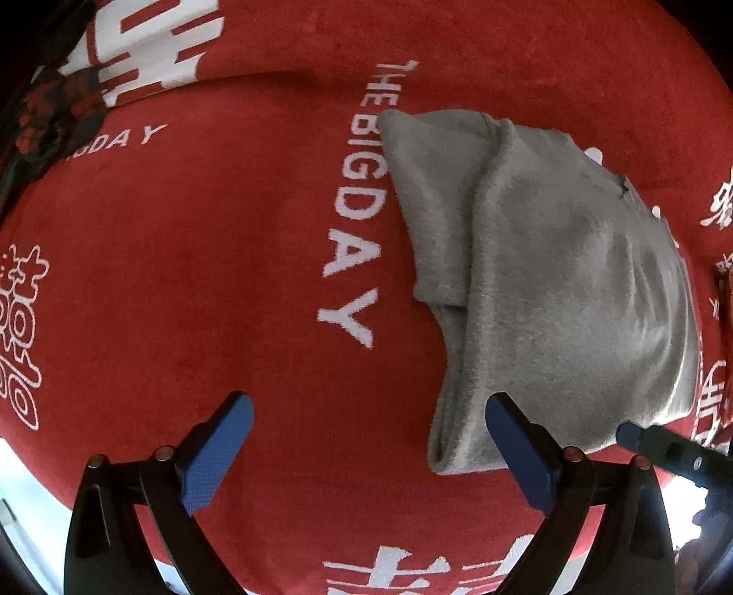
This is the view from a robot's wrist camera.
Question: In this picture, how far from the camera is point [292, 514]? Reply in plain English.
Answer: I'd estimate 14.6 cm.

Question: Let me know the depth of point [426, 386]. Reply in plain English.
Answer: I'd estimate 15.7 cm.

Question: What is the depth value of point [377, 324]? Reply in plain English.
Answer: Somewhere near 16.5 cm.

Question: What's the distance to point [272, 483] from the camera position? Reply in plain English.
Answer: That's 15.1 cm.

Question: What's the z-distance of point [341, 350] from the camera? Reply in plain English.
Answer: Looks like 16.3 cm.

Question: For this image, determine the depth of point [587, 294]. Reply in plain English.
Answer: 15.4 cm.

